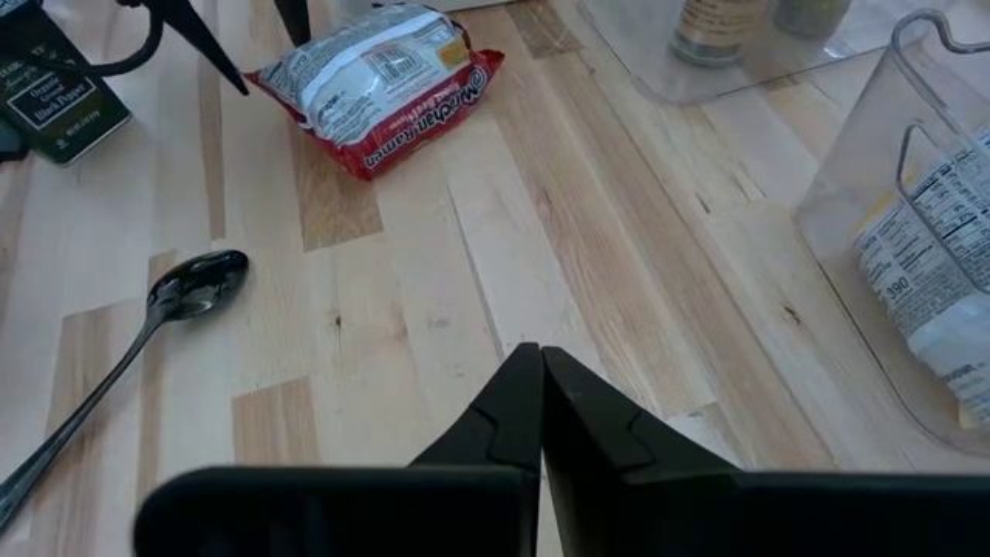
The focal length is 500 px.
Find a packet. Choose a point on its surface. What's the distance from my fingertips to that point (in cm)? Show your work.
Where the fingertips would meet: at (544, 367), depth ~ 10.9 cm
Packet: at (379, 84), depth ~ 29.2 cm
Ahead = object depth - fingertip depth = 29.2 - 10.9 = 18.3 cm
Right of the fingertips ~ -7.8 cm
Down from the fingertips ~ -13.4 cm
Distance = sqrt(ahead**2 + right**2 + down**2) = sqrt(18.3**2 + (-7.8)**2 + (-13.4)**2) = 24.0 cm
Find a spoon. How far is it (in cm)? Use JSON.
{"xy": [197, 287], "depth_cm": 26.1}
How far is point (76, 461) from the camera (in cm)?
22.9
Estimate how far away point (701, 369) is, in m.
0.242
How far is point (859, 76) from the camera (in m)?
0.341
